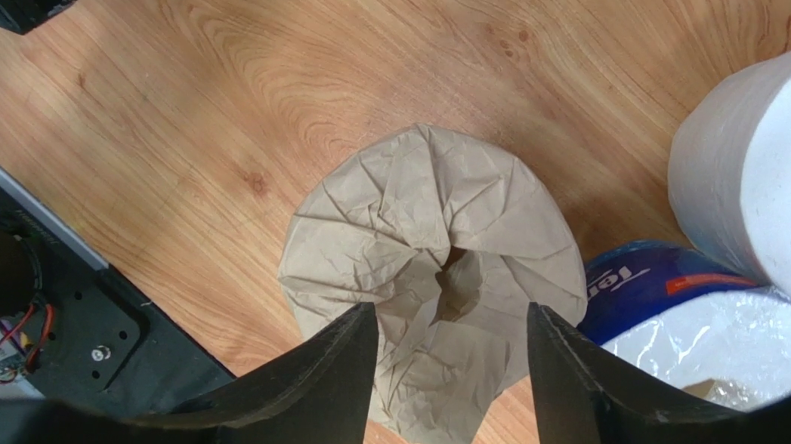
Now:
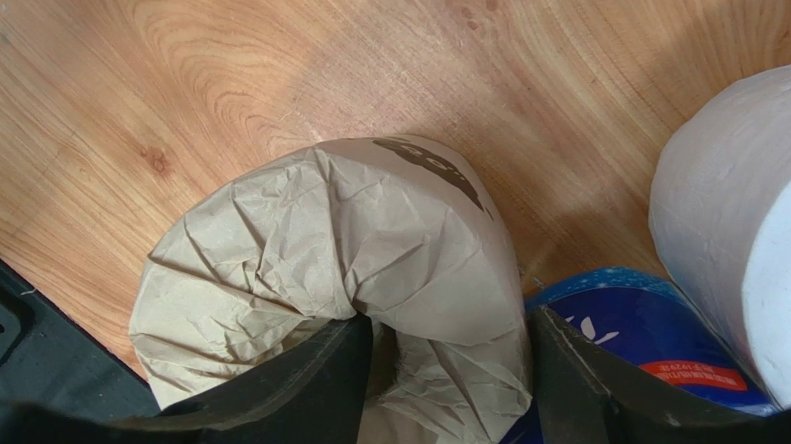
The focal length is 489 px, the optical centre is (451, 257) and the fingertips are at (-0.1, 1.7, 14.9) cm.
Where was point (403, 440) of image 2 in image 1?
[485, 350]
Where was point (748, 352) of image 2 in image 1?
[752, 254]
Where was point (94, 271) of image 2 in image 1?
[201, 281]
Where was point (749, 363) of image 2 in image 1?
[755, 263]
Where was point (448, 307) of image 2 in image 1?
[519, 229]
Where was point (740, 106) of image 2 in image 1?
[730, 88]
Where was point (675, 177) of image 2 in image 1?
[685, 149]
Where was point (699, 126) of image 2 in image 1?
[700, 111]
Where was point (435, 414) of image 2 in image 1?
[510, 319]
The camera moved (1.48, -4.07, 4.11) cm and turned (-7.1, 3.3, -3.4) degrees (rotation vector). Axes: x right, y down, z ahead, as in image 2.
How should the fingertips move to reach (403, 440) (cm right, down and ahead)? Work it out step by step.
Match in image 1: (485, 350)
Lens distortion: small
Corrected for the turn = (485, 350) rotated by (7.1, -3.3, 3.4) degrees = (453, 289)
Parallax in y = 289 − 440 = -151 px
Pixels from centre = 289 − 257 = 32 px
Depth = (focal length × move down − pixels from centre × move ahead) ÷ parallax = (489 × (-4.07) − 32 × 4.11) ÷ (-151) = (-1990.23 − 131.52) ÷ (-151) = -2121.75 ÷ (-151) = 14.1 cm
Right of the camera = (x − centre x) × depth ÷ focal length = (403 − 451) × 14.1 ÷ 489 = -1.4 cm
Down from the camera = (y − centre y) × depth ÷ focal length = (440 − 257) × 14.1 ÷ 489 = 5.3 cm
From the fingertips = (right, down, depth) − fingertips = (-1.4, 5.3, 14.1) − (-0.1, 1.7, 14.9) = (-1.3, 3.6, -0.8) cm
Between the fingers? maybe
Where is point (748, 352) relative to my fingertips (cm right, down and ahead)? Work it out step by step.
Match in image 1: (752, 254)
Lens distortion: small
Corrected for the turn = (752, 254) rotated by (7.1, -3.3, 3.4) degrees = (718, 211)
Parallax in y = 211 − 352 = -141 px
Pixels from centre = 211 − 257 = -46 px
Depth = (focal length × move down − pixels from centre × move ahead) ÷ parallax = (489 × (-4.07) − (-46) × 4.11) ÷ (-141) = (-1990.23 − (-189.06)) ÷ (-141) = -1801.17 ÷ (-141) = 12.8 cm
Right of the camera = (x − centre x) × depth ÷ focal length = (748 − 451) × 12.8 ÷ 489 = 7.8 cm
Down from the camera = (y − centre y) × depth ÷ focal length = (352 − 257) × 12.8 ÷ 489 = 2.5 cm
From the fingertips = (right, down, depth) − fingertips = (7.8, 2.5, 12.8) − (-0.1, 1.7, 14.9) = (7.9, 0.8, -2.1) cm
Between the fingers? no
